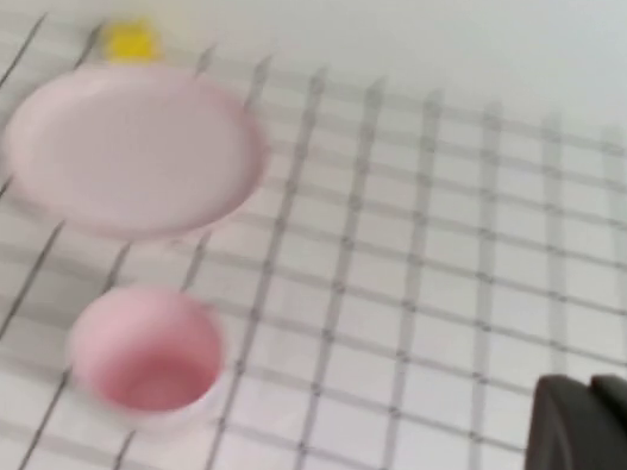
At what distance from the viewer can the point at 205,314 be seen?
0.444 meters

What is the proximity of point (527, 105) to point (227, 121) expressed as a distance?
27.1 centimetres

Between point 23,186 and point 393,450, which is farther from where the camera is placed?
point 23,186

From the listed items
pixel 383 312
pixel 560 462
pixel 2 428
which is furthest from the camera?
pixel 383 312

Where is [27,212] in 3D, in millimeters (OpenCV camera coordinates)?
(-212, -17, 530)

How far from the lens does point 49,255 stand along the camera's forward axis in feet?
1.675

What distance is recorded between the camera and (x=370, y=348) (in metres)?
0.500

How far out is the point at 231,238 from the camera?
54.1cm

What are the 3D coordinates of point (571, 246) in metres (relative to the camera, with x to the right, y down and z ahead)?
(0.204, 0.009, 0.580)

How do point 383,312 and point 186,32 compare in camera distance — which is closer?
point 383,312

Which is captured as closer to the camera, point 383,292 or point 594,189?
point 383,292

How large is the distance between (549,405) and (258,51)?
58.0cm

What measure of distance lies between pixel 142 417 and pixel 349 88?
36.4cm

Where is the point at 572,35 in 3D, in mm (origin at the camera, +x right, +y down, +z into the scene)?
(208, -161, 589)

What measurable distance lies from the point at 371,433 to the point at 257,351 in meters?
0.092

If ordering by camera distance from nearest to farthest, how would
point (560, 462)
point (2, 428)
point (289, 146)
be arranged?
point (560, 462) → point (2, 428) → point (289, 146)

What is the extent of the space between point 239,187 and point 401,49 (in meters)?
0.192

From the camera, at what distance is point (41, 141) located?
1.871ft

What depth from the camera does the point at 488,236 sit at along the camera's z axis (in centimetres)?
57.6

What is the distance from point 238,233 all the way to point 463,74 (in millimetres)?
253

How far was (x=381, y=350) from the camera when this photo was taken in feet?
1.641

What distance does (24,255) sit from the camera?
51.0 cm

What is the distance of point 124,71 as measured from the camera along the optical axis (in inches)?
24.16
